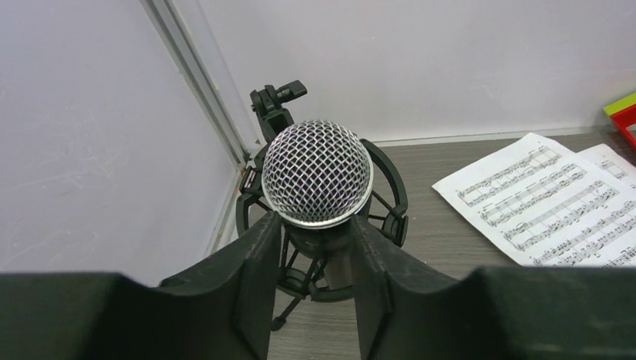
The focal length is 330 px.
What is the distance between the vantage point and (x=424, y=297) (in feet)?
0.151

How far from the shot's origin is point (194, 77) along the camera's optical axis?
549 mm

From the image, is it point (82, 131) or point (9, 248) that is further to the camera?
point (82, 131)

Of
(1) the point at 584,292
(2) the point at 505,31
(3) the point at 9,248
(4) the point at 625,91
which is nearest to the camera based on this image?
(1) the point at 584,292

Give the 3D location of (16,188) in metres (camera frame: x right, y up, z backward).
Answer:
(-0.275, -0.007, -0.302)

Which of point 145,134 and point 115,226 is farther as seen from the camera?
point 145,134

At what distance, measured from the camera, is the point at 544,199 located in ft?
1.504

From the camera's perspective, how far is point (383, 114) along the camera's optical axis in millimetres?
586

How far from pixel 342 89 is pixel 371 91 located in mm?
49

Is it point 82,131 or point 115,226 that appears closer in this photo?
point 82,131

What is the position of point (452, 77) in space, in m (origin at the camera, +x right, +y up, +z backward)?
(0.210, 0.160, -0.515)

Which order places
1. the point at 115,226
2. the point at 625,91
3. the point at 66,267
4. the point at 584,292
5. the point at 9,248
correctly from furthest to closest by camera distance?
the point at 625,91, the point at 115,226, the point at 66,267, the point at 9,248, the point at 584,292

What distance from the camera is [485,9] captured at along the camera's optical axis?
1.433ft

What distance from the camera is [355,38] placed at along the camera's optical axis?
49.3 centimetres

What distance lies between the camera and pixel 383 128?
60.8 centimetres

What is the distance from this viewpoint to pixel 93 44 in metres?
0.382

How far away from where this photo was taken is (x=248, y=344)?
0.276 feet

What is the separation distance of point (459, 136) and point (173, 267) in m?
0.518

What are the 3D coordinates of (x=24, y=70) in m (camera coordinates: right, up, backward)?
(-0.277, 0.103, -0.311)

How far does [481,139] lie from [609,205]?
0.198 metres

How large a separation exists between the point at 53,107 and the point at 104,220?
0.440 ft

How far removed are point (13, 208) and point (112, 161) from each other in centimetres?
11.7

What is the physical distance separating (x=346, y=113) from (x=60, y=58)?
1.334ft
